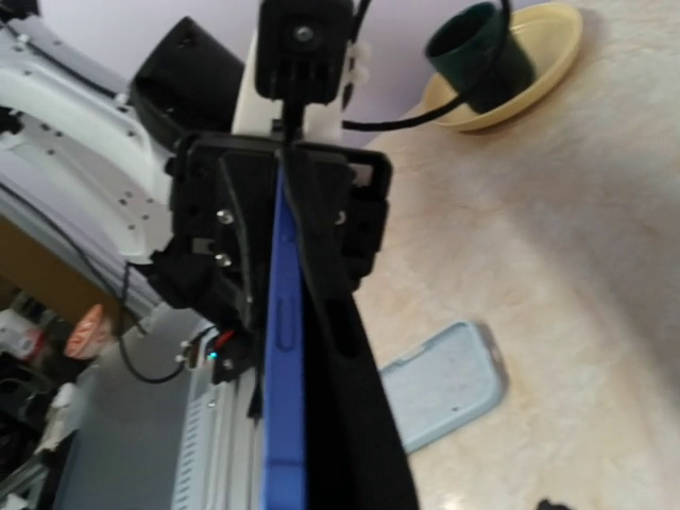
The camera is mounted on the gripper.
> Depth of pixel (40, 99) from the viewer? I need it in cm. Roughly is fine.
~38 cm
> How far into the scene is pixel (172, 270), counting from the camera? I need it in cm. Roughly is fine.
~58 cm
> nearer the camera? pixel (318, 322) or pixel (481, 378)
pixel (318, 322)
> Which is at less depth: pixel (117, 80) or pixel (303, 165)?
pixel (303, 165)
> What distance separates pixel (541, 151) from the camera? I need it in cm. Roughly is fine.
~46 cm
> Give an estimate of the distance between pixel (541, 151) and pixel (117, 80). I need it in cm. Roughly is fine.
~37 cm
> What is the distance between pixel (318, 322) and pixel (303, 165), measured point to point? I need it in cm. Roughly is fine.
~9 cm
